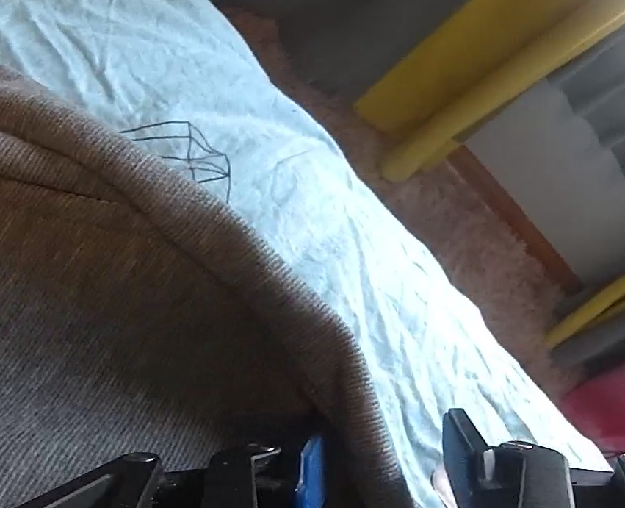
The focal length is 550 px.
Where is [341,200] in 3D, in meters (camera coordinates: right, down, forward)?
(0.013, -0.024, 0.242)

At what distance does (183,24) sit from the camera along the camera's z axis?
227mm

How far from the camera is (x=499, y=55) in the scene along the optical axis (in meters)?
0.726

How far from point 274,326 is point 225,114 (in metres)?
0.100

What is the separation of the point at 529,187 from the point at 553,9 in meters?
0.354

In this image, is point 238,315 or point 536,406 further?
point 536,406

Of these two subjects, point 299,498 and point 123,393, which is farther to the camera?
point 123,393

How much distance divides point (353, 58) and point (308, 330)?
75.6cm

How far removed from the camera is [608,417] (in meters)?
0.830

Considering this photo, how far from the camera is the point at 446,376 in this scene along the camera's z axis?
21.2cm

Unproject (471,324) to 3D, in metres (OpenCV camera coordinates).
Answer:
(0.077, 0.034, 0.258)

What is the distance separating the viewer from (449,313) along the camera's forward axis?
25.0cm

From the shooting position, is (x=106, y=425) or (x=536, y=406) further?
(x=536, y=406)

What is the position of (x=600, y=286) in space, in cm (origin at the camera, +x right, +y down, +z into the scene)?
(52.5, 5.4, 91.3)

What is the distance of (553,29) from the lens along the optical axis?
657 millimetres

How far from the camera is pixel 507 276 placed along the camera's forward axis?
98.7 cm

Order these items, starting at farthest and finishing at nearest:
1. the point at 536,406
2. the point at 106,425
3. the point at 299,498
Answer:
1. the point at 536,406
2. the point at 106,425
3. the point at 299,498

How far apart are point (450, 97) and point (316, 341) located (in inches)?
29.43

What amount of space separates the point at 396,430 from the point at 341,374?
0.162 feet

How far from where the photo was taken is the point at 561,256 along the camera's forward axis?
96.5 centimetres

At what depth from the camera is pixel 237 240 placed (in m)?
0.139

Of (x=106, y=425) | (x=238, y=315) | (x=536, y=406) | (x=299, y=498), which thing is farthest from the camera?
(x=536, y=406)

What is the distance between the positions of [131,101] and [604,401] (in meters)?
0.939
